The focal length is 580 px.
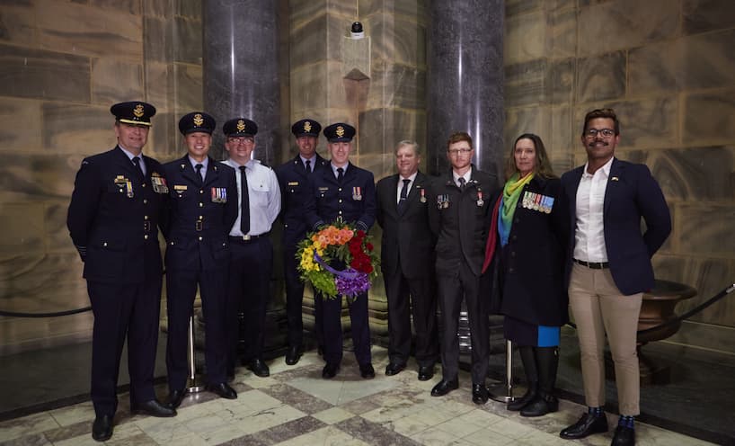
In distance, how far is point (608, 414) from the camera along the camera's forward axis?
4137mm

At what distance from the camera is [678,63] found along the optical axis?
18.5 feet

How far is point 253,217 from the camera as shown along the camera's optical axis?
4863mm

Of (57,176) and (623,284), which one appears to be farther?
(57,176)

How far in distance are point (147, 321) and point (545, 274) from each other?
279 centimetres

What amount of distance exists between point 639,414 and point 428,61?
373cm

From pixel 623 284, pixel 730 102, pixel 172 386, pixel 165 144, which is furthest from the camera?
pixel 165 144

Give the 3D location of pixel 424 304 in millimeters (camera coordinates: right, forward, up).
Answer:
(485, 4930, -692)

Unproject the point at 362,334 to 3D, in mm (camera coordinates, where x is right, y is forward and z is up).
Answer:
(-42, 4973, -952)

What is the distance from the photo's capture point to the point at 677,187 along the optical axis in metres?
5.73

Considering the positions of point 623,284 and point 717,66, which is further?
point 717,66

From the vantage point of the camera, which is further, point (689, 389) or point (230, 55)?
point (230, 55)

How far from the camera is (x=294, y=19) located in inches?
268

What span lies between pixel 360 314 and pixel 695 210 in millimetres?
3430

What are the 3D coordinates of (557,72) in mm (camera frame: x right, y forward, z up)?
(2135, 6512, 1691)

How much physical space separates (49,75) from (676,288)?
20.1 feet

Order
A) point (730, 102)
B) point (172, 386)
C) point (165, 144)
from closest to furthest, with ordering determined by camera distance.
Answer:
point (172, 386), point (730, 102), point (165, 144)

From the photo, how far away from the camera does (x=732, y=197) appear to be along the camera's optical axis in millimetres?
5379

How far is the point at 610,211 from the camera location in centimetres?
349

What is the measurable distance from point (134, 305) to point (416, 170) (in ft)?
8.22

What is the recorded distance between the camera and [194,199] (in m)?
4.31

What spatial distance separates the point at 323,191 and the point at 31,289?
3.19 metres

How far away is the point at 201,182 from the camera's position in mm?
4363
